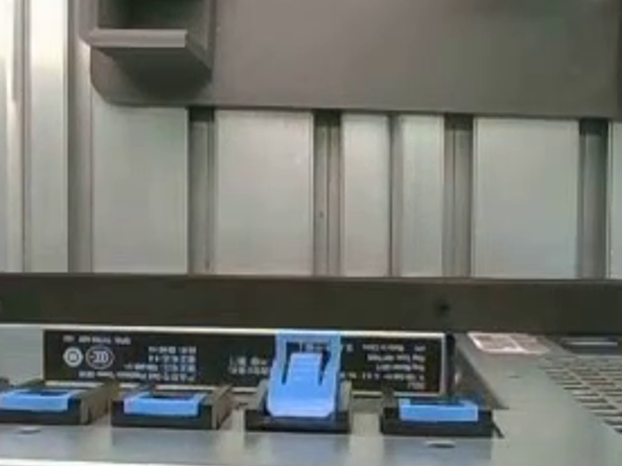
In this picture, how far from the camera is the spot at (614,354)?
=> Estimated at 21.9 centimeters.
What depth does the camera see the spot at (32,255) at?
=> Somewhere near 28.1 centimeters.
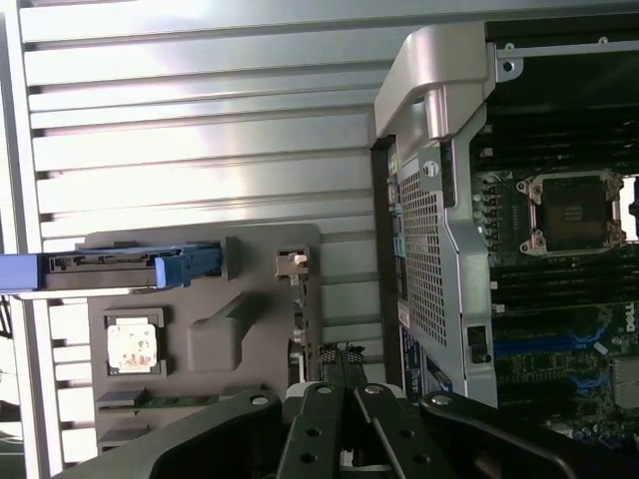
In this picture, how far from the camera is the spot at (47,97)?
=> Estimated at 36.8 centimeters.
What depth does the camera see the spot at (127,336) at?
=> Somewhere near 35.1 centimeters.
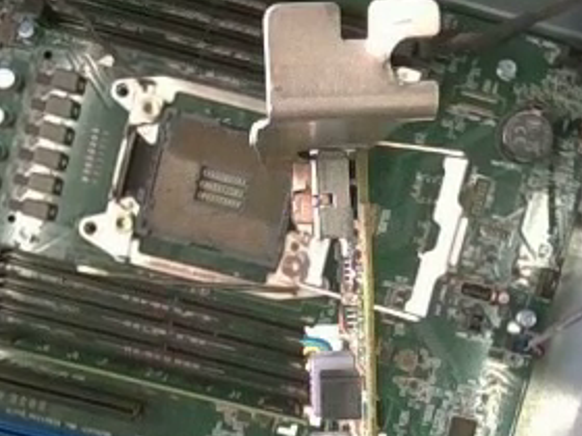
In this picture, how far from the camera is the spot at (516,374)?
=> Estimated at 33.7 centimeters.
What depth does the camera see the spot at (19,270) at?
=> Somewhere near 32.6 centimeters.
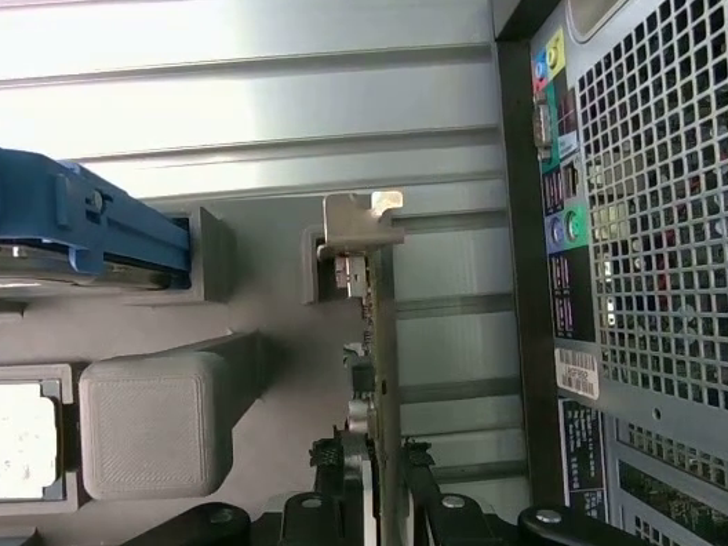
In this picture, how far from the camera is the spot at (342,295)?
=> Estimated at 23.5 centimeters.
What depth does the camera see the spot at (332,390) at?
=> Somewhere near 25.0 centimeters.
